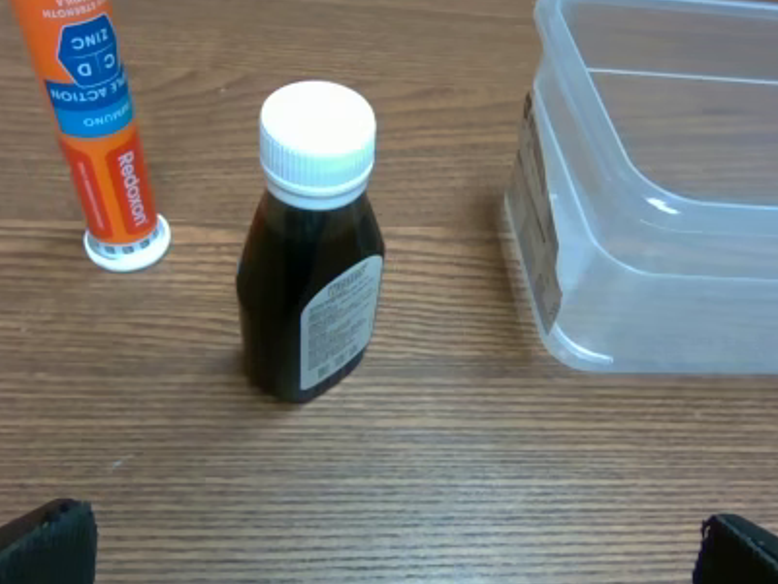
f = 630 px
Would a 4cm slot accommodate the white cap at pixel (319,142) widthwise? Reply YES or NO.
YES
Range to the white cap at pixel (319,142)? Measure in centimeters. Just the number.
15.3
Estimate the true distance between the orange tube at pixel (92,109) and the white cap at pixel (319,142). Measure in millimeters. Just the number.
98
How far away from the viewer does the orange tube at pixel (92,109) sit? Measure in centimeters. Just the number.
20.3
